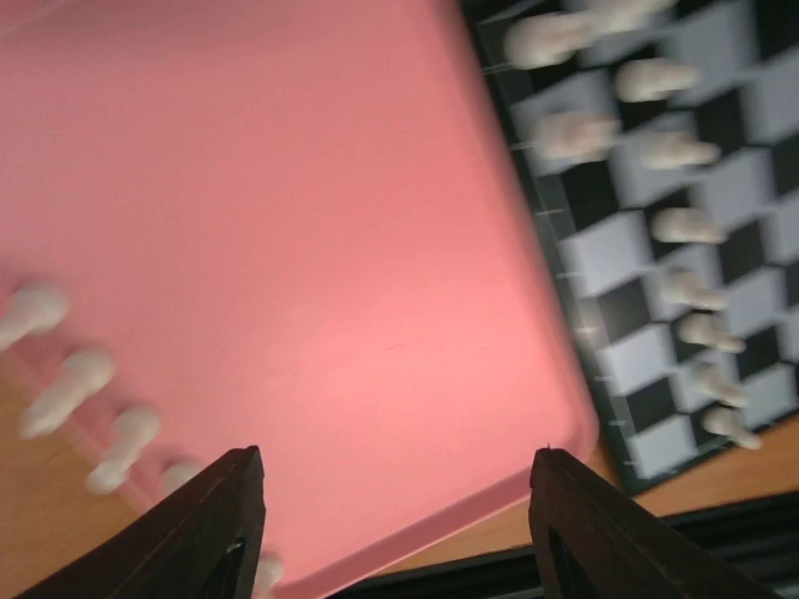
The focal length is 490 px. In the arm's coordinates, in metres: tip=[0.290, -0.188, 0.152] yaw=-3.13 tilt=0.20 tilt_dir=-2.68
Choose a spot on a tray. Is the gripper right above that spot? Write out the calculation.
Tray: at (289, 248)
Spot straight below the gripper: (345, 276)
Offset right in the image ≈ -0.024 m
Offset up in the image ≈ 0.013 m
Image right, in the arm's axes = (cos(yaw), sin(yaw)) = (cos(-3.13), sin(-3.13)) = (-1.000, -0.012)
Image up, in the arm's axes = (-sin(yaw), cos(yaw)) = (0.012, -1.000)
Move = offset right * image right + offset up * image up = -0.024 * (-1.000, -0.012) + 0.013 * (0.012, -1.000) = (0.024, -0.013) m
Goal = tip + move = (0.290, -0.188) + (0.024, -0.013) = (0.314, -0.201) m
Distance to move = sqrt(0.024^2 + (-0.013)^2) = 0.027 m
Lined up (within 0.02 m)? 0.027 >= 0.02, so no
